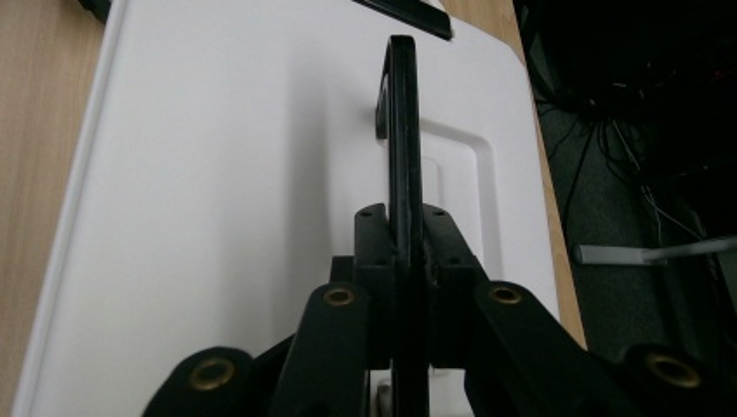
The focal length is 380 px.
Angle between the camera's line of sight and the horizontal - 62 degrees
